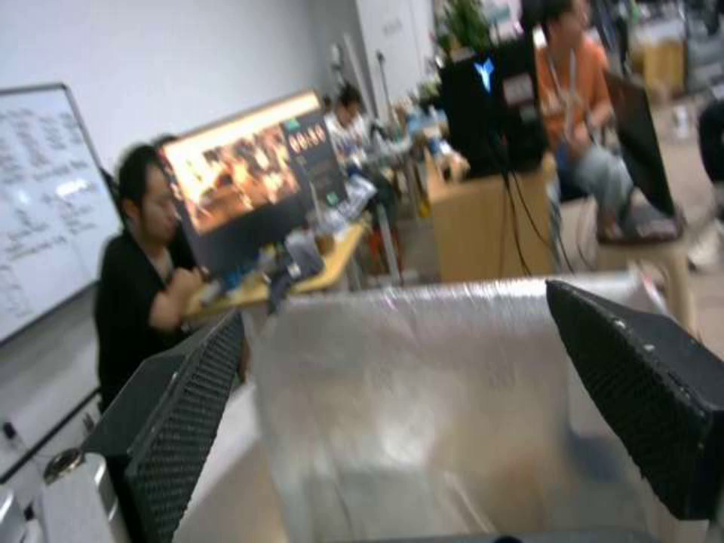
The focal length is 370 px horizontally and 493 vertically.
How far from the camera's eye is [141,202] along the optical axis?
1.337 m

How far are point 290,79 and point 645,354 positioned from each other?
4.998 meters

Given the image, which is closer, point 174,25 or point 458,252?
point 458,252

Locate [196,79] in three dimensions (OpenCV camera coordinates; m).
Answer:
(-1.428, -1.280, 3.190)

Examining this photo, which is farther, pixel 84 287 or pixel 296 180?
pixel 84 287

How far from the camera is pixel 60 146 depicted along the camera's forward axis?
209.1cm

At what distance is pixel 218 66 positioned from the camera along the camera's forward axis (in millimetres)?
3458

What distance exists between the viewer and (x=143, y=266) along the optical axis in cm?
138.1

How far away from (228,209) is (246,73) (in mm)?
3053

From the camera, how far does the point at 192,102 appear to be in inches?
123.14

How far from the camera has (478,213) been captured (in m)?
1.518

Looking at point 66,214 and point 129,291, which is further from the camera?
point 66,214

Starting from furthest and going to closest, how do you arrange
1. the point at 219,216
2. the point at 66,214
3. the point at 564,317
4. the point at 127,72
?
1. the point at 127,72
2. the point at 66,214
3. the point at 219,216
4. the point at 564,317

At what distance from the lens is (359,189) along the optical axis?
1.690 metres

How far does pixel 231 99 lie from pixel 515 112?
3.036 metres

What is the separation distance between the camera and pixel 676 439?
2.71 inches

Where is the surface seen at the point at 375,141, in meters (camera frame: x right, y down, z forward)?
(0.118, -0.738, 2.708)

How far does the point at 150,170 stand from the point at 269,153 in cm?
43.5

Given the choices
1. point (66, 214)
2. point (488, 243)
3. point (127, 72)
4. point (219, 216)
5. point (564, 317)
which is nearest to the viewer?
point (564, 317)

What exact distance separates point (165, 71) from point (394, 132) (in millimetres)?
1858

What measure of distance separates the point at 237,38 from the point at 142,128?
5.004ft

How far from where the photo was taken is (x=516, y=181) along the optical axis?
141.6 centimetres

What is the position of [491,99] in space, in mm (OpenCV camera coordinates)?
(482, -481, 1340)
